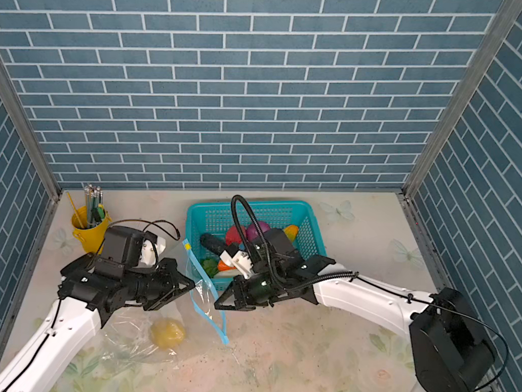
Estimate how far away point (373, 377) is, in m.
0.858
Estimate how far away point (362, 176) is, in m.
1.237
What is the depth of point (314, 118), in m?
1.065
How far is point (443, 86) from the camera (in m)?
0.991
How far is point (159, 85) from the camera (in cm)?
98.4
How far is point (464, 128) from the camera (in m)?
1.011
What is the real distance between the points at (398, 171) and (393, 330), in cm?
83.8
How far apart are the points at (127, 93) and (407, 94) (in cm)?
75.3
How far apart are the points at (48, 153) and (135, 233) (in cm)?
69.9
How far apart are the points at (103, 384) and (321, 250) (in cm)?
61.7
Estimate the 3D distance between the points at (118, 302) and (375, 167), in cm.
96.8
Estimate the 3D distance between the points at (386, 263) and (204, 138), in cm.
64.3
